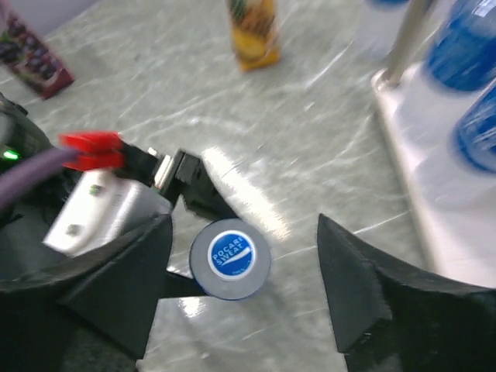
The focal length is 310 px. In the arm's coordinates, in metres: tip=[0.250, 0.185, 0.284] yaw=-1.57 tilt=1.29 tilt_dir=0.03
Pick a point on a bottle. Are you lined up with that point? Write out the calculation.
Bottle: pixel (450, 80)
Spot straight below the gripper: (275, 282)
Offset right in the image ~ 0.174 m
Offset up in the image ~ 0.154 m
Image right, in the arm's axes = (cos(yaw), sin(yaw)) = (cos(-1.57), sin(-1.57)) = (0.001, -1.000)
Image up, in the arm's axes = (-sin(yaw), cos(yaw)) = (1.000, 0.001)
Move = offset right * image right + offset up * image up = 0.174 * (0.001, -1.000) + 0.154 * (1.000, 0.001) = (0.154, -0.174) m
Goal = tip + move = (0.250, 0.185) + (0.154, -0.174) = (0.404, 0.011) m
Distance to move = sqrt(0.154**2 + (-0.174)**2) = 0.232 m
Lined up (within 0.02 m)? 0.232 >= 0.02, so no
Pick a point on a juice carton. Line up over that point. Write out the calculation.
Juice carton: pixel (253, 32)
Spot straight below the gripper: (275, 282)
Offset right in the image ~ -0.018 m
Offset up in the image ~ 0.346 m
Image right, in the arm's axes = (cos(yaw), sin(yaw)) = (cos(-1.57), sin(-1.57)) = (0.001, -1.000)
Image up, in the arm's axes = (-sin(yaw), cos(yaw)) = (1.000, 0.001)
Move = offset right * image right + offset up * image up = -0.018 * (0.001, -1.000) + 0.346 * (1.000, 0.001) = (0.346, 0.018) m
Goal = tip + move = (0.250, 0.185) + (0.346, 0.018) = (0.596, 0.203) m
Distance to move = sqrt(0.346**2 + 0.018**2) = 0.346 m
Already lined up (within 0.02 m)? 0.346 >= 0.02, so no
